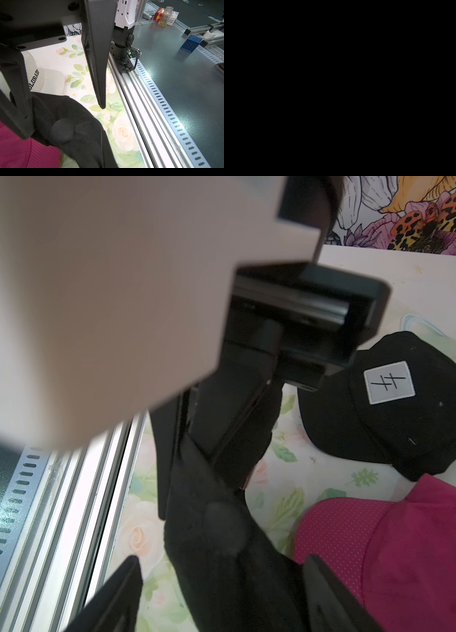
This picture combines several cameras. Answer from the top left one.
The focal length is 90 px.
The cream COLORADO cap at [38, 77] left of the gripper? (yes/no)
yes
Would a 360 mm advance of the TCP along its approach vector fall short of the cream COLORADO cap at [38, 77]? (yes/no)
no
